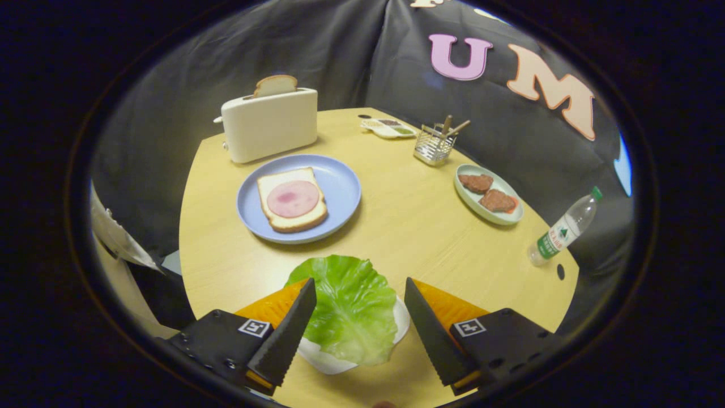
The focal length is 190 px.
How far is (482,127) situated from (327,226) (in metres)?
0.655

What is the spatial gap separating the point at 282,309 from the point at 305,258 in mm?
143

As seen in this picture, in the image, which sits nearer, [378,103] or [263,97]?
[263,97]

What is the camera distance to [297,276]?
0.626ft

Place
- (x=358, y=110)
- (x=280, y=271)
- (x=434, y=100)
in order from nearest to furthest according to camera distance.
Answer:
(x=280, y=271) → (x=434, y=100) → (x=358, y=110)

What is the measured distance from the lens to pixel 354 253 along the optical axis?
25.0cm

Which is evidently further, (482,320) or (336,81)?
(336,81)

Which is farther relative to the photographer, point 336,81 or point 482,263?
point 336,81

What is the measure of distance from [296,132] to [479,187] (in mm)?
451

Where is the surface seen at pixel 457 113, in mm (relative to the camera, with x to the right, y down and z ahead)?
(348, -437, 560)

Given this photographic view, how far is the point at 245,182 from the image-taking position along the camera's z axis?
26.3 cm

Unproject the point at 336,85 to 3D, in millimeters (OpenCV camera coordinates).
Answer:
(-152, -701, 689)

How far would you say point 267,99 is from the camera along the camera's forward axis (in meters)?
0.256

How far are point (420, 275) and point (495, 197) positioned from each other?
11.49 inches

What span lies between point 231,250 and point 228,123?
0.272 meters

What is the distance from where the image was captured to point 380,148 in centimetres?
47.1

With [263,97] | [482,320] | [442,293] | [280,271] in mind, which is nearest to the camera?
[482,320]

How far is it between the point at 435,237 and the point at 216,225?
368 millimetres

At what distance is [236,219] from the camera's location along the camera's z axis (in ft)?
0.814

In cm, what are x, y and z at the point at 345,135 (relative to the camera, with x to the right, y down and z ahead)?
(-6.5, -25.4, 50.0)

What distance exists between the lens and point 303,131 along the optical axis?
0.375m

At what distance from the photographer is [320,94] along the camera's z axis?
2.268 feet

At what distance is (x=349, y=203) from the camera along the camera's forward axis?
0.954 feet
